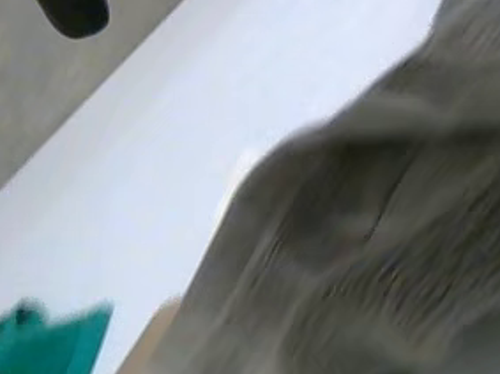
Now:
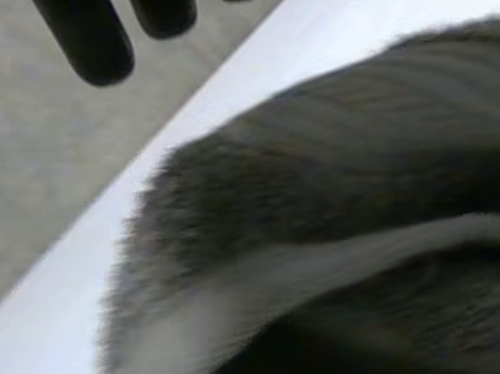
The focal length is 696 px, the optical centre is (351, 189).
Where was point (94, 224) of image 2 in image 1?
[57, 150]
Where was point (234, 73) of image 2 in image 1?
[187, 13]
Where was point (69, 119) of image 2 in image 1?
[34, 51]
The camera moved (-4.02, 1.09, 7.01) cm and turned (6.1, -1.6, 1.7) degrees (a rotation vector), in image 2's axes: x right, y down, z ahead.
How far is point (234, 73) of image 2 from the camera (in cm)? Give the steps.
Same point in image 1: (187, 13)
Lens distortion: small
Without the rotation = (187, 13) rotated by (-6.1, 1.6, -1.7) degrees = (207, 95)
Parallax in x = 207 - 234 = -27 px
Pixels from centre = 207 - 351 = -144 px
Depth = (focal length * move right - pixels from centre * move ahead) / parallax = (696 * (-4.02) - (-144) * 7.01) / (-27) = (-2797.92 - (-1009.44)) / (-27) = -1788.48 / (-27) = 66.2 cm
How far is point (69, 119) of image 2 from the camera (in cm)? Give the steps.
Same point in image 1: (34, 51)
Lens distortion: small
Without the rotation = (34, 51) rotated by (-6.1, 1.6, -1.7) degrees = (59, 137)
Parallax in y = 137 - 119 = 18 px
Pixels from centre = 137 - 189 = -52 px
Depth = (focal length * move down - pixels from centre * move ahead) / parallax = (696 * 1.09 - (-52) * 7.01) / 18 = (758.64 - (-364.52)) / 18 = 1123.16 / 18 = 62.4 cm
